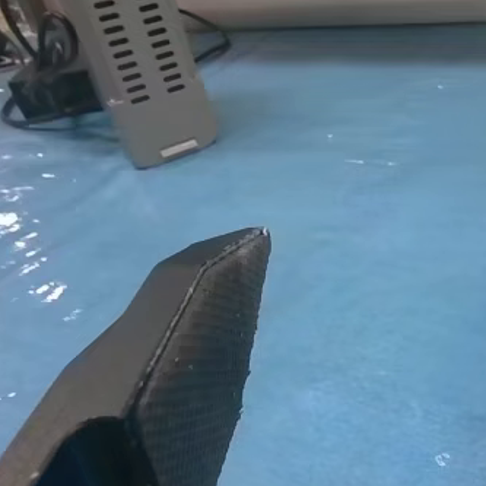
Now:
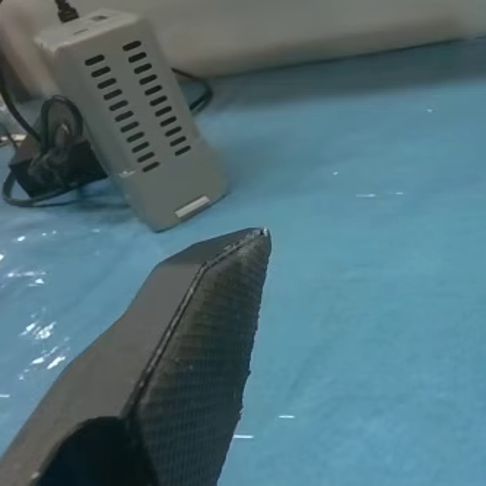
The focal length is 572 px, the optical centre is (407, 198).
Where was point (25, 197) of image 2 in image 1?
[21, 118]
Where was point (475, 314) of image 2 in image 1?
[438, 294]
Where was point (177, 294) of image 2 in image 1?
on the gripper
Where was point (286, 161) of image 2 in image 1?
[284, 117]
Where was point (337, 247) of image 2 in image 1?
[313, 207]
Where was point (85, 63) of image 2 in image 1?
out of view
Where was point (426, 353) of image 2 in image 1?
[377, 327]
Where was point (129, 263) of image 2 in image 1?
[103, 195]
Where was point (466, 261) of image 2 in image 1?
[442, 240]
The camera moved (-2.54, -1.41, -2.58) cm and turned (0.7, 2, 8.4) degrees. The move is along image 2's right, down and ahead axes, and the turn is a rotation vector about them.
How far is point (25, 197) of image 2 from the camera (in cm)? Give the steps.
Match in image 1: (21, 118)
Lens distortion: too large to triangulate
Depth: about 62.8 cm
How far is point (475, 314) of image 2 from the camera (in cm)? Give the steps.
Match in image 1: (438, 294)
Lens distortion: small
Without the rotation = (438, 294) rotated by (-0.7, -2, -8.4) degrees = (432, 297)
Shift in x = 432 - 475 = -43 px
Pixels from centre = 432 - 407 = 25 px
Depth = (focal length * move right - pixels from centre * move ahead) / shift = (572 * (-2.54) - 25 * (-2.58)) / (-43) = (-1452.88 - (-64.5)) / (-43) = -1388.38 / (-43) = 32.3 cm
